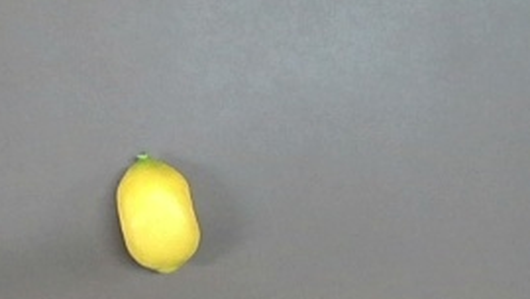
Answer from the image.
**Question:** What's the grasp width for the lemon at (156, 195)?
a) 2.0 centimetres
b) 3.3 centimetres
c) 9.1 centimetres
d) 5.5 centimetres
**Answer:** d) 5.5 centimetres

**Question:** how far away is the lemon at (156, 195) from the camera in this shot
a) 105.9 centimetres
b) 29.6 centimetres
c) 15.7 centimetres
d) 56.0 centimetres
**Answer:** d) 56.0 centimetres

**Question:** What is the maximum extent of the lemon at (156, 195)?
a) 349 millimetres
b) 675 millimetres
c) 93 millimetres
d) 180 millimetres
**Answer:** c) 93 millimetres

